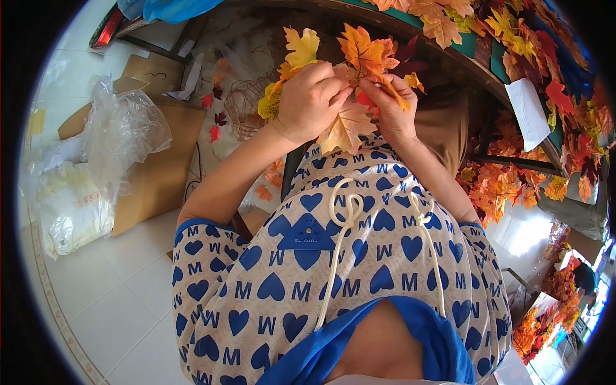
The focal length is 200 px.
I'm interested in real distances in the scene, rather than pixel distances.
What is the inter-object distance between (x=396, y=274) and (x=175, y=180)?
133.5 centimetres

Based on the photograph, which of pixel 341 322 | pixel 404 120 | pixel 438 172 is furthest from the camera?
pixel 438 172

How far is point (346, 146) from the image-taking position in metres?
0.30

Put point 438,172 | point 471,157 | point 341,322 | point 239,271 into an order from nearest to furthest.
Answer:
point 341,322 < point 239,271 < point 438,172 < point 471,157

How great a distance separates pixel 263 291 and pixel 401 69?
0.36 m

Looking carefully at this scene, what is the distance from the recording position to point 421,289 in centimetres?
16.1

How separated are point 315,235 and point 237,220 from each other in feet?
0.69

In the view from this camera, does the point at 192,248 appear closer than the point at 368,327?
No

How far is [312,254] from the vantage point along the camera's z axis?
192 millimetres

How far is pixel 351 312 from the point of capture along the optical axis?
142 mm

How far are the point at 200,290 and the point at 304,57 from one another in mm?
361

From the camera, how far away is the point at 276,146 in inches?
10.20

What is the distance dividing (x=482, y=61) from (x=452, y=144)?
246 mm

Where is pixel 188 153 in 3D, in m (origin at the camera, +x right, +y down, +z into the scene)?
(-0.864, -0.268, 1.062)

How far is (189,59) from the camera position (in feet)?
3.30

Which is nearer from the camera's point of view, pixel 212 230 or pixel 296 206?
pixel 296 206

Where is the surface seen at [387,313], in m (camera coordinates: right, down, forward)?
(0.064, 0.113, 0.156)

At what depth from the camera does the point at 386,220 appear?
0.712 ft

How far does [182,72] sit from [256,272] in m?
1.64

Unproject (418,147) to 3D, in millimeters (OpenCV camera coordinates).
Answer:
(153, -74, 276)

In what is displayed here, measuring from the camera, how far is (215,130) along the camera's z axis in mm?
1044

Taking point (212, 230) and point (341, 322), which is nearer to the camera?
point (341, 322)

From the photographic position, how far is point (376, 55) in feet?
0.68
